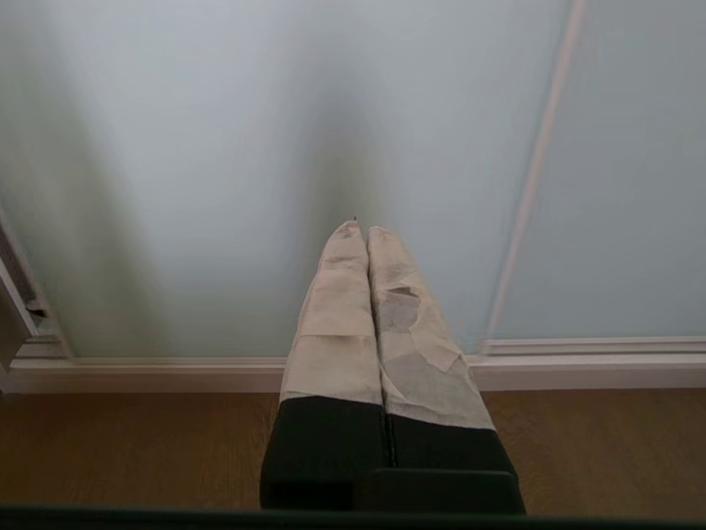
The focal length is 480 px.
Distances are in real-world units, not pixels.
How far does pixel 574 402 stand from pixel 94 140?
969mm

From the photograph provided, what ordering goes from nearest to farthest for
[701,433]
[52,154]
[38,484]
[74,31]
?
[74,31]
[52,154]
[38,484]
[701,433]

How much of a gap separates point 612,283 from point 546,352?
18.1cm

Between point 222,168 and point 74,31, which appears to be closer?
point 74,31

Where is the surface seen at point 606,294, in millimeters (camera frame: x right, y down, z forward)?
(450, 51, 881)

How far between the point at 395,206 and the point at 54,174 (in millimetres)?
507

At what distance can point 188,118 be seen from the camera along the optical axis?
0.63 metres

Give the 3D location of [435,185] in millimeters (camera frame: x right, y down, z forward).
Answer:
(121, -120, 717)

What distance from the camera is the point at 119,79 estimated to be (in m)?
0.59

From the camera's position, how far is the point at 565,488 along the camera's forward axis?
32.70 inches

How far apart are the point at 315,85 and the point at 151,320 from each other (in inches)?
20.37

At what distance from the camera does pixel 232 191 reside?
0.70 metres

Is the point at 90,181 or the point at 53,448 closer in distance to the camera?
the point at 90,181

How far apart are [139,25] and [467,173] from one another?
479mm

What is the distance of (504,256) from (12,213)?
78.9cm

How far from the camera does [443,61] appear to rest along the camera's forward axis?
613 millimetres

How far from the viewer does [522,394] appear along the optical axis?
0.97 metres

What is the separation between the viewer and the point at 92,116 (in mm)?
621

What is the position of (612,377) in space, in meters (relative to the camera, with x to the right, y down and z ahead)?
(0.512, 0.223, 0.980)

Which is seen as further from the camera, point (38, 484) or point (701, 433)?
point (701, 433)

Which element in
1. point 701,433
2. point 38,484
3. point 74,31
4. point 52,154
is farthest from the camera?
point 701,433

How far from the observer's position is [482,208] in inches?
29.50

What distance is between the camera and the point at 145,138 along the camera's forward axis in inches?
25.32
